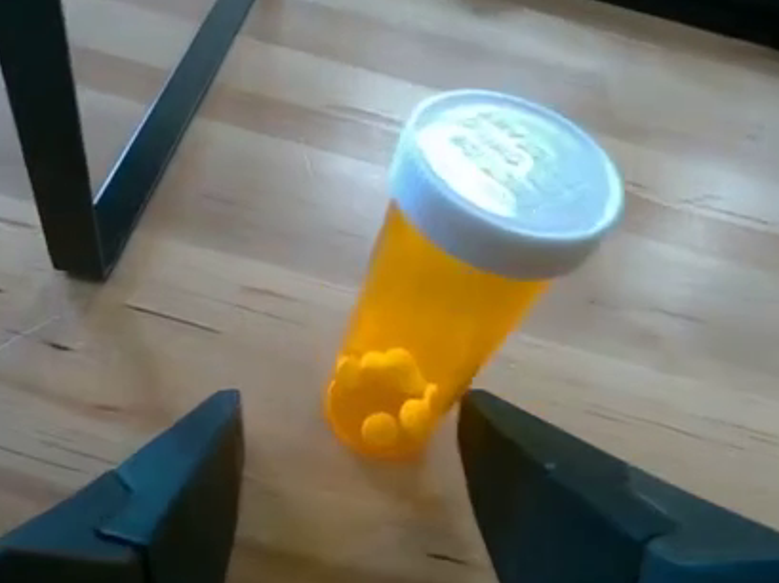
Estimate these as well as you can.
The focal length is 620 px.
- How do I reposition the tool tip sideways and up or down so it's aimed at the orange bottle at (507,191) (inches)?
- 0.5 inches to the right, then 1.7 inches up
